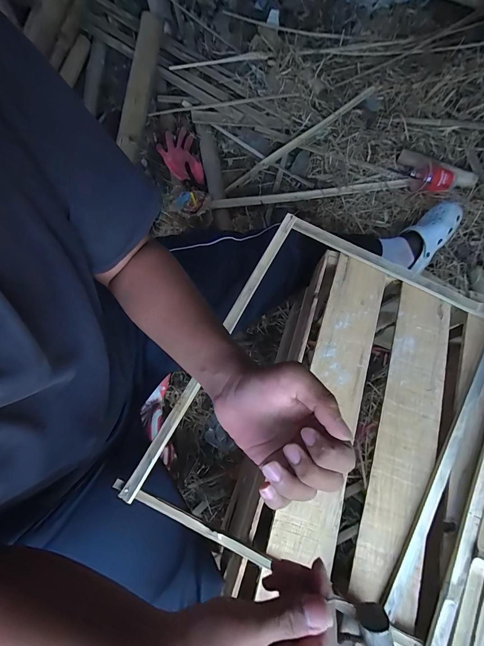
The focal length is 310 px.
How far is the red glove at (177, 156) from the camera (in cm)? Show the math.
Edge pixels: (182, 126), (201, 186)
True span ≈ 19.7 cm
Apparent span = √((201 − 182)² + (186 − 126)²) = 63 px
Distance from the camera = focal length × true span ÷ apparent span = 310 × 19.7 ÷ 63 = 96.9 cm
